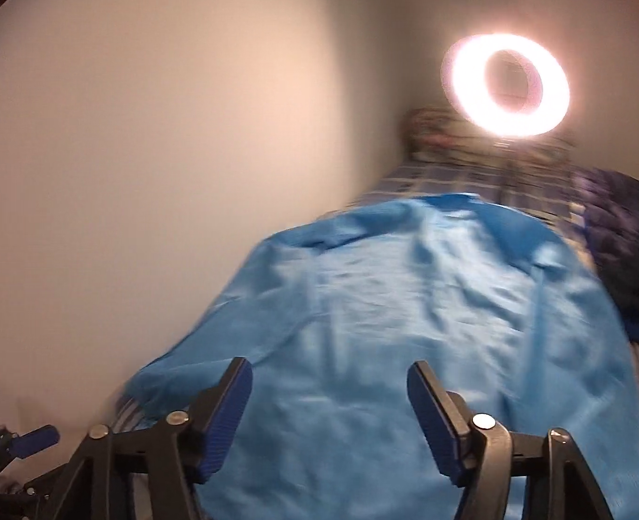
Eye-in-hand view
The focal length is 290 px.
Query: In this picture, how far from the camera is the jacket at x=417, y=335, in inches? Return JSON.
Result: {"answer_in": 13.9}
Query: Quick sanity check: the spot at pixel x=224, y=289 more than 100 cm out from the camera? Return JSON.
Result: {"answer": false}
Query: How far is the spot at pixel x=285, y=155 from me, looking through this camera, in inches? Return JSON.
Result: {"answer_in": 24.8}
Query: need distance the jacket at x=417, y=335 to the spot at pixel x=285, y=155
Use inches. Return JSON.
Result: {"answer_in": 19.1}
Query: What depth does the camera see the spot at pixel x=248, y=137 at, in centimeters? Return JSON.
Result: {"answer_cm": 53.6}
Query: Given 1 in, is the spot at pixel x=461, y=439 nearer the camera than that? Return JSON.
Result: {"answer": false}
